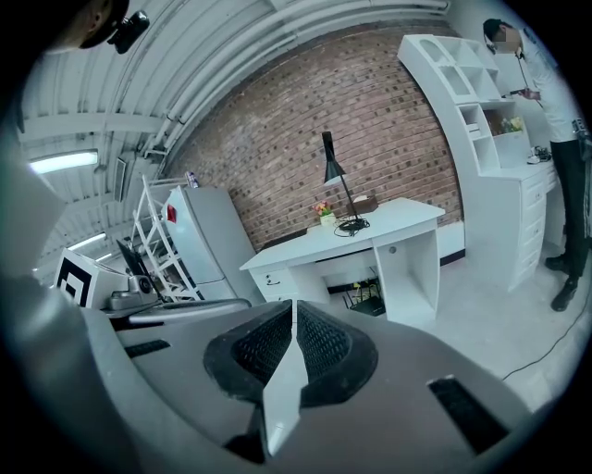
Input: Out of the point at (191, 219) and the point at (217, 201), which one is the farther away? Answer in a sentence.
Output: The point at (217, 201) sits farther back.
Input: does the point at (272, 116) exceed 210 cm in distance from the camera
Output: No.
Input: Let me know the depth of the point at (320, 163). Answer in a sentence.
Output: I'd say 108.5 cm.
